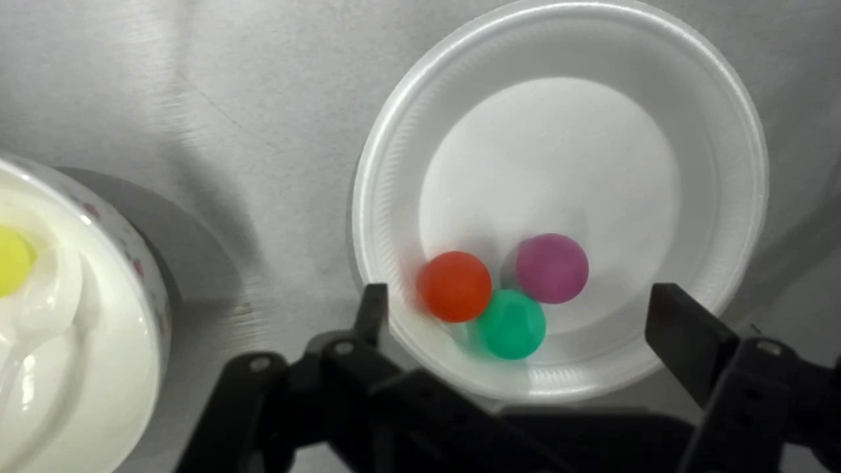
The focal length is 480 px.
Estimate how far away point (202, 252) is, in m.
0.28
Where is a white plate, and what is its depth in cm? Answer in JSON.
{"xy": [591, 164], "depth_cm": 27.3}
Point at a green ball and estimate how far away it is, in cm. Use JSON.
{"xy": [510, 324], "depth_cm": 25.6}
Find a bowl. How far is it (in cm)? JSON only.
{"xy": [112, 355], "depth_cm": 27.1}
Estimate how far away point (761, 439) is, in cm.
8.0
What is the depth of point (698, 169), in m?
0.27
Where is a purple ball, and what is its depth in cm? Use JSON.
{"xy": [552, 269], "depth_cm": 25.4}
